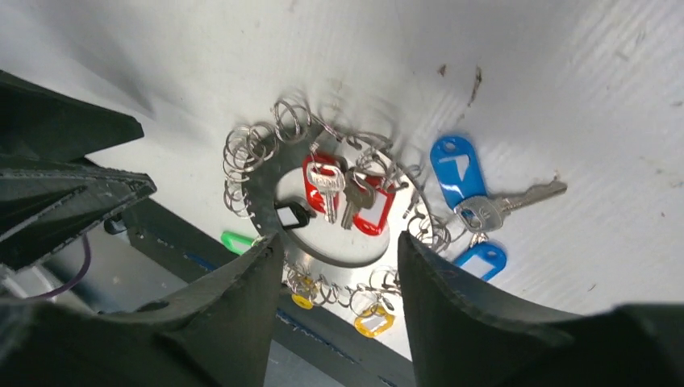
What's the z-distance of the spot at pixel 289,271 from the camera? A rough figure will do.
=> 0.30 meters.
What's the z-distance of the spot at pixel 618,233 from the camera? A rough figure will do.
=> 0.16 meters.
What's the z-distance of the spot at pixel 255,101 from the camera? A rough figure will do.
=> 0.21 meters.
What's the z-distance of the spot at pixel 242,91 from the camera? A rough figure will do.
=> 0.21 meters.
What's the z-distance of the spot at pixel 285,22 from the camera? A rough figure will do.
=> 0.17 meters.
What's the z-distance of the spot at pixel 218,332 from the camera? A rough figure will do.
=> 0.07 meters.
